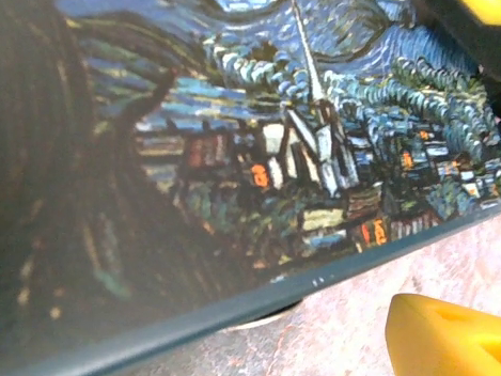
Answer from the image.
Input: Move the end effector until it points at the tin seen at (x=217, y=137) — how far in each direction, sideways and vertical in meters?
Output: left 0.002, up 0.054
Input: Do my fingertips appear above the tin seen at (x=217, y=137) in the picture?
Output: no
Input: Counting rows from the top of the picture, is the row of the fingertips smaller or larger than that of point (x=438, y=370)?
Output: smaller
